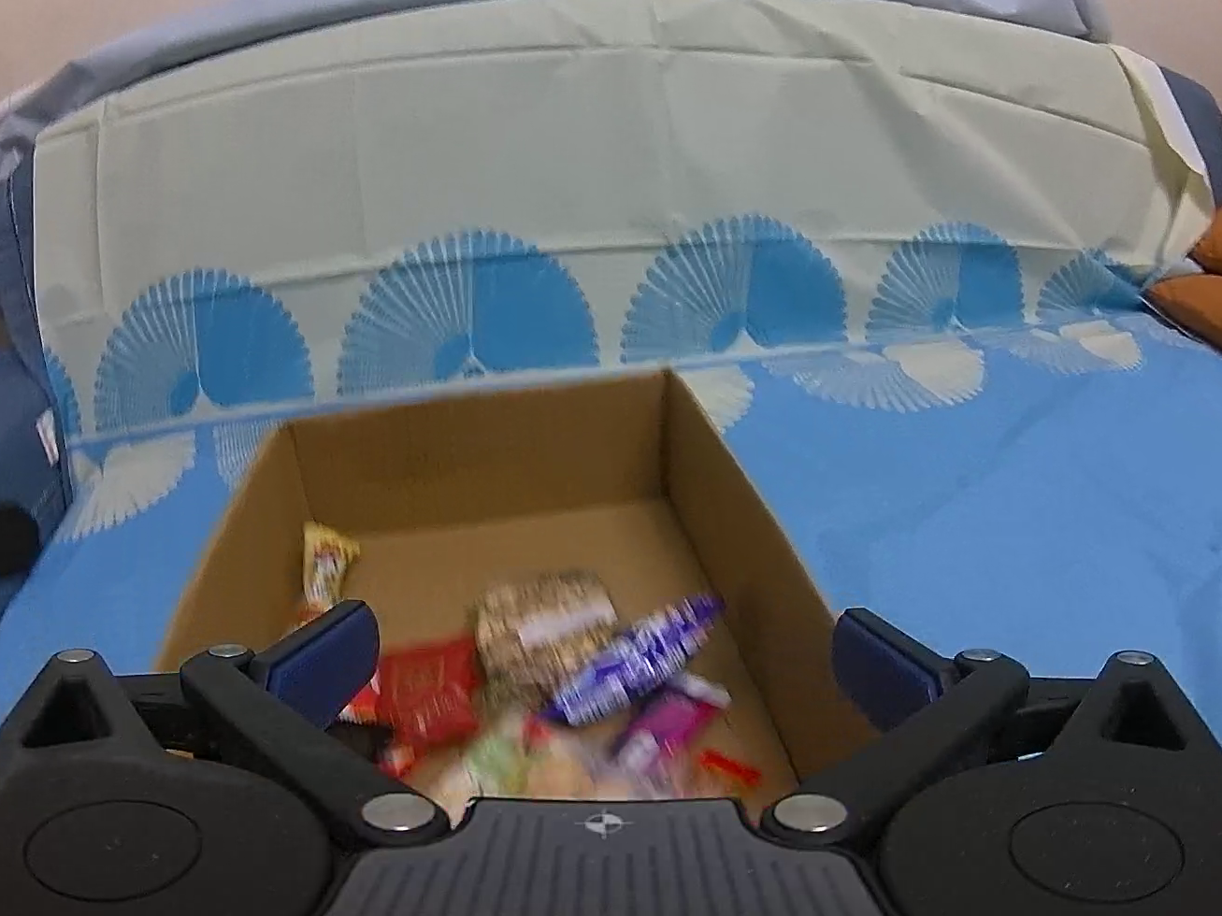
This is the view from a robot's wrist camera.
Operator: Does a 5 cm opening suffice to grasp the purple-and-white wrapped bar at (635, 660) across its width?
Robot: Yes
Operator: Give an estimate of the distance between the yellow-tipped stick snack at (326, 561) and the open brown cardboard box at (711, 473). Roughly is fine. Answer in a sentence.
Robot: That's roughly 25 cm.
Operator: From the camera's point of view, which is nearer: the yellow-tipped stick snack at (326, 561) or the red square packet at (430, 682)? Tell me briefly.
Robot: Should be the red square packet.
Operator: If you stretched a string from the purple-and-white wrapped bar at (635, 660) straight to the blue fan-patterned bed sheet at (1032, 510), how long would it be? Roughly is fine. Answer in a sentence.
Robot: That's roughly 36 cm.
